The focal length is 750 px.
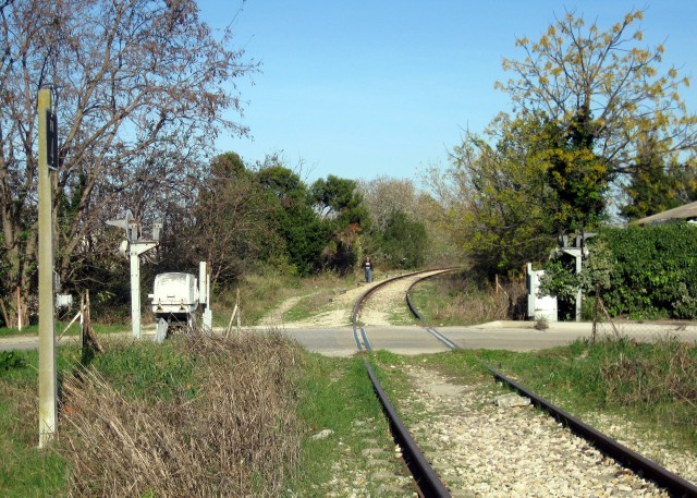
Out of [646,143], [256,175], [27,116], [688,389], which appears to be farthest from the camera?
[256,175]

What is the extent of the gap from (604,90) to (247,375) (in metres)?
24.8

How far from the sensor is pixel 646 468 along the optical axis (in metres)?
7.18

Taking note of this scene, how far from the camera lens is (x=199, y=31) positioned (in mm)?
23500

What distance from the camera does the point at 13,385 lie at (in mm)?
11102

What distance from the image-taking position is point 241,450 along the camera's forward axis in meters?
6.80

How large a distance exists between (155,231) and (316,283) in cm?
2788

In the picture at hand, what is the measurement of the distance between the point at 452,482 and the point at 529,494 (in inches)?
29.1

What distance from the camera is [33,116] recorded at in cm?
2230

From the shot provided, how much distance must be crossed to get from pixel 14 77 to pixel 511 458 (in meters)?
19.7

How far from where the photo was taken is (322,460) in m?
7.90

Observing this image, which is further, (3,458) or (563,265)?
(563,265)

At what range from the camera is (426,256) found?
2355 inches

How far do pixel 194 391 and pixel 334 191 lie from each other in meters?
44.5

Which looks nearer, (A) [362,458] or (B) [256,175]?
(A) [362,458]

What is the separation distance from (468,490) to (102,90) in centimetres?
1974

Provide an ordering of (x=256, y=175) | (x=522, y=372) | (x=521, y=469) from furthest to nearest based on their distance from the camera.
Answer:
1. (x=256, y=175)
2. (x=522, y=372)
3. (x=521, y=469)

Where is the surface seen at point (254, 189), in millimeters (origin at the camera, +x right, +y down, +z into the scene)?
(-3806, -2420, 30422)

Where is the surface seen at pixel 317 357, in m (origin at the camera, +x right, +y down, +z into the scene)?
(-0.62, 2.18, 15.07)

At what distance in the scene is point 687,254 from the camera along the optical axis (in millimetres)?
22438

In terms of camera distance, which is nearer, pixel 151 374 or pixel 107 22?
pixel 151 374

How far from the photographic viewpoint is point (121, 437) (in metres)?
6.19

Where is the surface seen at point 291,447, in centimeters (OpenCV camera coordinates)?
(-57, 197, 747)
